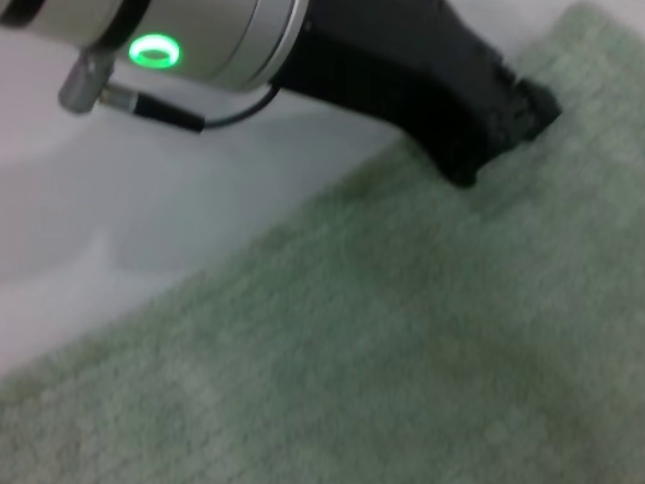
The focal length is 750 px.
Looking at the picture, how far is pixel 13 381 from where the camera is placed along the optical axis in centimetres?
28.0

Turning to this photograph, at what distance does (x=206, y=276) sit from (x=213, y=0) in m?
0.12

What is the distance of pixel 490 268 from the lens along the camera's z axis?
0.957ft

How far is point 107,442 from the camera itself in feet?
0.90

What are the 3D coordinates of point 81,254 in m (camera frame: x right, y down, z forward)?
(-0.100, 0.005, 0.319)

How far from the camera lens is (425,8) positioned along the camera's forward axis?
26.9 cm

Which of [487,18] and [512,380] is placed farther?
[487,18]

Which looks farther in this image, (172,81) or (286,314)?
(172,81)

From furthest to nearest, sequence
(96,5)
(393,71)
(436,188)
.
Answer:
(436,188)
(393,71)
(96,5)

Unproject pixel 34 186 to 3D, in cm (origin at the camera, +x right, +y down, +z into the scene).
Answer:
(-12.6, -2.5, 33.9)

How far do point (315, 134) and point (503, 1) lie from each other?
121 millimetres

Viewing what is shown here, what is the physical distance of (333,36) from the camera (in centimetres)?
23.5

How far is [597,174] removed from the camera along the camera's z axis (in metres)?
0.31

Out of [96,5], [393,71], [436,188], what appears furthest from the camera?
[436,188]

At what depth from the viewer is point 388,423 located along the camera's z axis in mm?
266

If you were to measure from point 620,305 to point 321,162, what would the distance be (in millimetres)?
137

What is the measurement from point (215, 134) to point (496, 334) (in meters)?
0.15

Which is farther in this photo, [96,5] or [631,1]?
[631,1]

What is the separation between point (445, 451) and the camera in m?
0.26

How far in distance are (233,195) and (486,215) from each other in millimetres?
108

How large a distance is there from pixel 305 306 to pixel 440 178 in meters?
0.08

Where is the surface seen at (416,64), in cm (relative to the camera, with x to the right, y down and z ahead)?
(3.2, -6.1, 25.5)

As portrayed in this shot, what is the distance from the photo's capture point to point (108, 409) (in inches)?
10.97
